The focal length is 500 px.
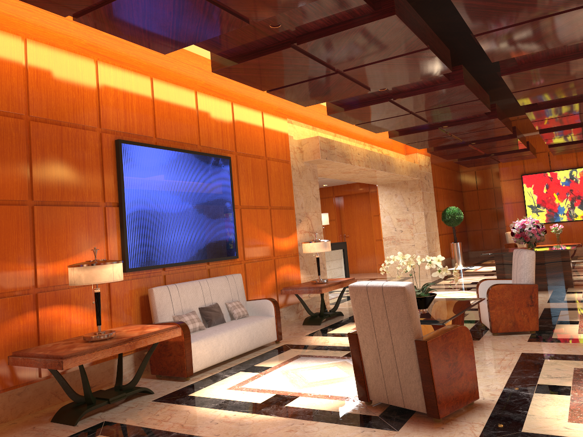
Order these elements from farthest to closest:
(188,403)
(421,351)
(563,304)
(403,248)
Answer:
(403,248) → (563,304) → (188,403) → (421,351)

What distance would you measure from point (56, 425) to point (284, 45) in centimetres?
403

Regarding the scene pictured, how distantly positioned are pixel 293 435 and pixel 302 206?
579 cm

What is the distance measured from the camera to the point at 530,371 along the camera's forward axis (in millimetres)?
4408

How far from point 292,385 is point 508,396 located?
72.0 inches

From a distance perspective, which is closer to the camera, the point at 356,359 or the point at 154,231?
the point at 356,359

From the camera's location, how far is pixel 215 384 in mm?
4860

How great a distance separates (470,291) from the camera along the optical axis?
10016 millimetres

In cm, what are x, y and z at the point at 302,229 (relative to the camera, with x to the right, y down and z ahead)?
(20, 56, 896)

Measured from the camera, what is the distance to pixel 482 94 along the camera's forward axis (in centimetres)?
832

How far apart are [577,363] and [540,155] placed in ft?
46.4

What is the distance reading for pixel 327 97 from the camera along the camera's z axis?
23.3 ft

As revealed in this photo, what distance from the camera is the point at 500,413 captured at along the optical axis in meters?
3.50

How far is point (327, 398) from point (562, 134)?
10.6 meters

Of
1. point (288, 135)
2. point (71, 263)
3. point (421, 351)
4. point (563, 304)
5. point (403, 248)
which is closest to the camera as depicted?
point (421, 351)

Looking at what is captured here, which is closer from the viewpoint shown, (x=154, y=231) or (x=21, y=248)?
(x=21, y=248)

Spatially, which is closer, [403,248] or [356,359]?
[356,359]

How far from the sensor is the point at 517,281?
6132 mm

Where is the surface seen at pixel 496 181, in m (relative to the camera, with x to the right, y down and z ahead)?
(8.06, -0.65, 19.82)

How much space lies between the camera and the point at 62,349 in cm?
407

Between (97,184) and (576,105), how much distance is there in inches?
324

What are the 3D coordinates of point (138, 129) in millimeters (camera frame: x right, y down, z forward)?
(-1775, -800, 5857)

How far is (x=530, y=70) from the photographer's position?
21.9 feet
